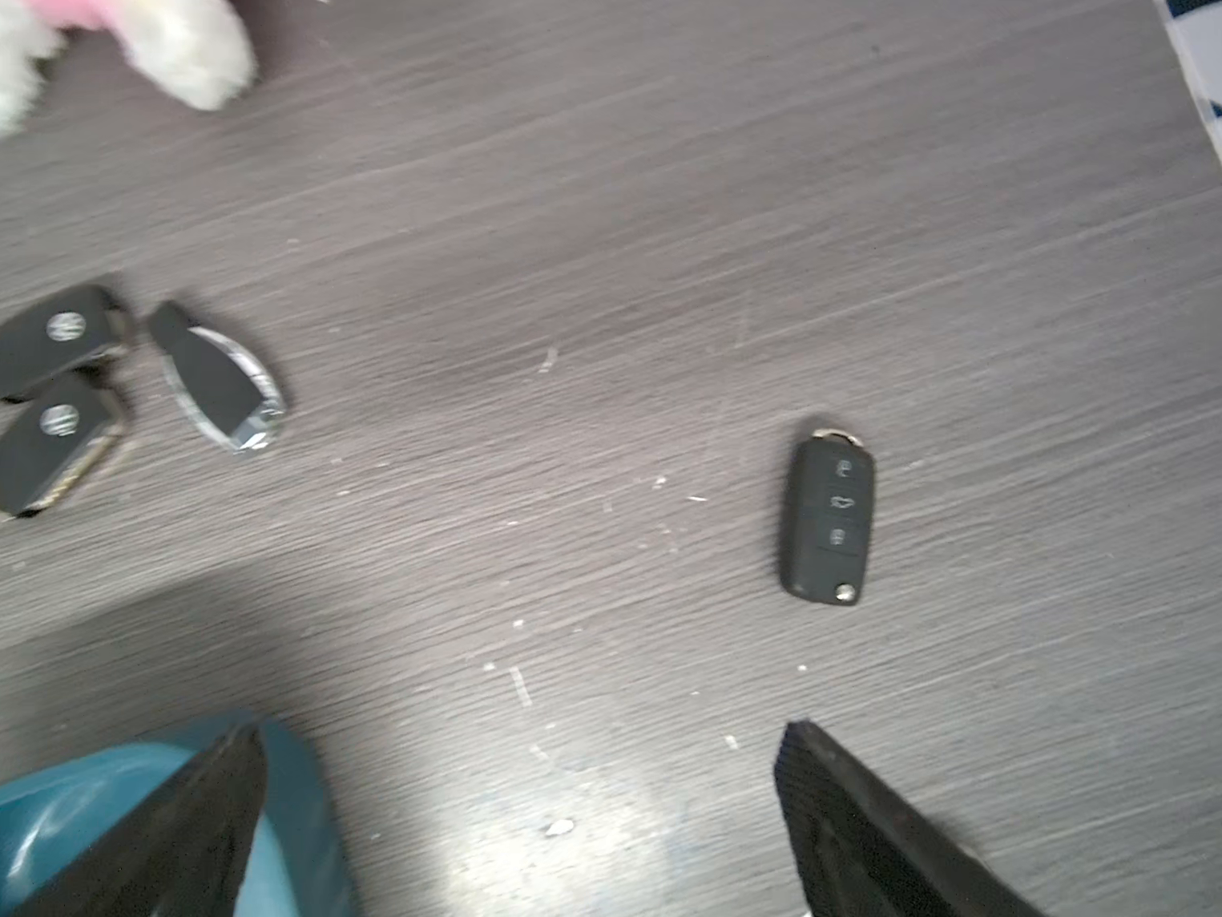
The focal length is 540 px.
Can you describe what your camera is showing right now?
Some dark car keys lie on a grey wood-grain surface, with part of a blue container at the bottom left, something fluffy in white and pink at the top left, and two dark gripper fingers at the bottom edge.
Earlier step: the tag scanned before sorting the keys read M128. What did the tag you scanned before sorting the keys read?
M128
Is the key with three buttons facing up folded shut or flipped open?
Folded shut
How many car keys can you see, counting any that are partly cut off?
Four
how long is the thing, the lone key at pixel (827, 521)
Probably 70mm.
